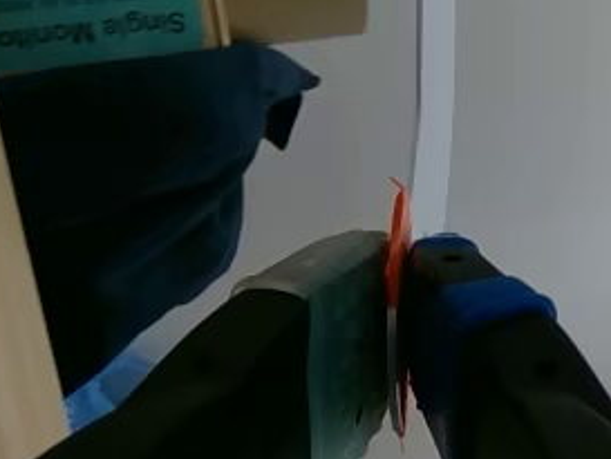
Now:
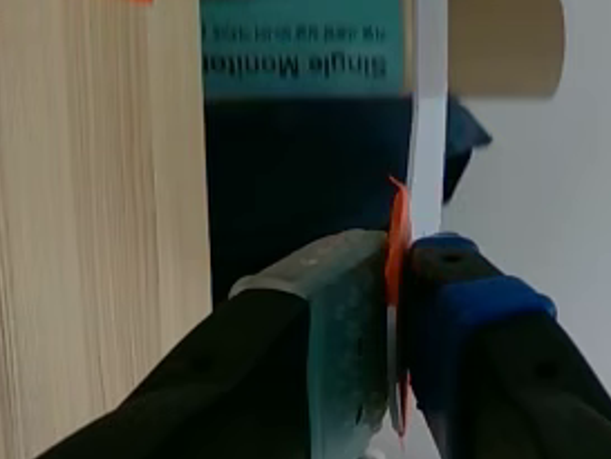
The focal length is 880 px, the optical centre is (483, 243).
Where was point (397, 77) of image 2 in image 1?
[197, 31]
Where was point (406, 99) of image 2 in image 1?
[214, 52]
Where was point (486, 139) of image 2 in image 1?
[314, 81]
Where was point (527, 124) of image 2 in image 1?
[378, 56]
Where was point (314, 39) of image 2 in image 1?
[105, 1]
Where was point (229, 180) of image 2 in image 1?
[37, 155]
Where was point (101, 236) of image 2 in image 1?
out of view
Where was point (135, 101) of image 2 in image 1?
out of view
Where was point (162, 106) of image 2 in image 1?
out of view
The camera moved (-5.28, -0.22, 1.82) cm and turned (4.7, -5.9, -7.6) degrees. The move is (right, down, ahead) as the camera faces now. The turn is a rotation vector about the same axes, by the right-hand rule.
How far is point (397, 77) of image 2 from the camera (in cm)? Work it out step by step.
In image 1: (197, 31)
Lens distortion: small
Corrected for the turn = (197, 31) rotated by (-4.7, 5.9, 7.6) degrees = (322, 82)
Parallax in x = 322 - 397 = -75 px
Pixels from centre = 322 - 483 = -161 px
Depth = (focal length × move right - pixels from centre × move ahead) / parallax = (880 × (-5.28) - (-161) × 1.82) / (-75) = (-4646.4 - (-293.02)) / (-75) = -4353.38 / (-75) = 58.0 cm
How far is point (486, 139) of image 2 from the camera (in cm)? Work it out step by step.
In image 1: (314, 81)
Lens distortion: small
Corrected for the turn = (314, 81) rotated by (-4.7, 5.9, 7.6) degrees = (425, 142)
Parallax in x = 425 - 486 = -61 px
Pixels from centre = 425 - 483 = -58 px
Depth = (focal length × move right - pixels from centre × move ahead) / parallax = (880 × (-5.28) - (-58) × 1.82) / (-61) = (-4646.4 - (-105.56)) / (-61) = -4540.84 / (-61) = 74.4 cm
